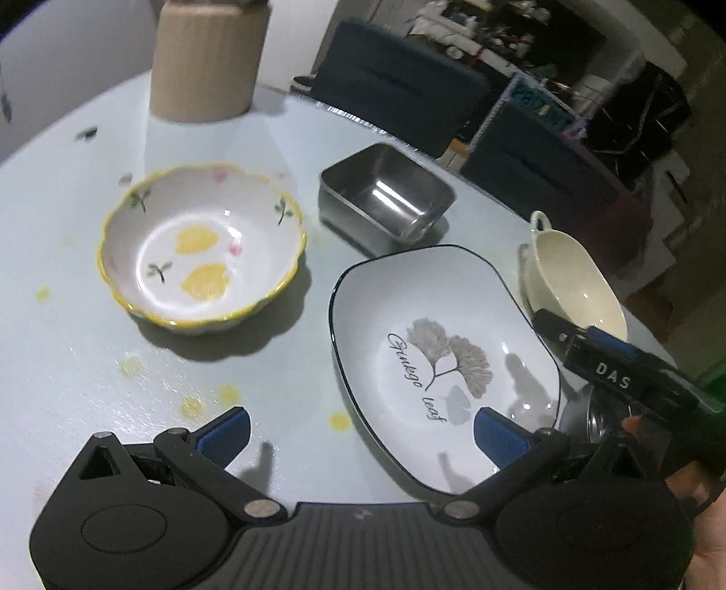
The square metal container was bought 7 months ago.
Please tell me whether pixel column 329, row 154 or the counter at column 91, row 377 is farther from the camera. That would be pixel column 329, row 154.
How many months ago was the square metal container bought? It was bought 7 months ago.
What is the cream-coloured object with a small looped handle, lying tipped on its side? A cup
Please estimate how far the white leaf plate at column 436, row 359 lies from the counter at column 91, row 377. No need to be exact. Somewhere around 26 centimeters.
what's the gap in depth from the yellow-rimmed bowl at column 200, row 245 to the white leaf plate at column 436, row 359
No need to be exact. The white leaf plate at column 436, row 359 sits 4 centimeters further back.
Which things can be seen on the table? A lemon-patterned bowl, a dish with a ginkgo design, a square metal container, a tipped cup and a beige cylindrical object are on the table.
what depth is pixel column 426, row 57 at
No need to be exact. 55 centimeters or so.
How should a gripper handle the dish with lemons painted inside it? Grip the rim gently
